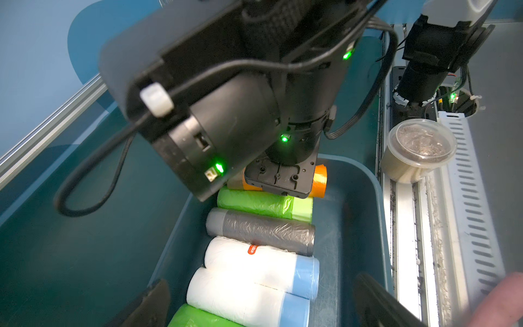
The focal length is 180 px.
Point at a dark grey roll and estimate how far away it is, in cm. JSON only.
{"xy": [287, 234], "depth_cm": 23.8}
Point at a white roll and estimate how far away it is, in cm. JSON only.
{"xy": [274, 268], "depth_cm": 21.8}
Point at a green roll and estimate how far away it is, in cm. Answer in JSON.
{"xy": [258, 202], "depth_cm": 26.2}
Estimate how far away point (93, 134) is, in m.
0.49
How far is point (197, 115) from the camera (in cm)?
6.6
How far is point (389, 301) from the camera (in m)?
0.07
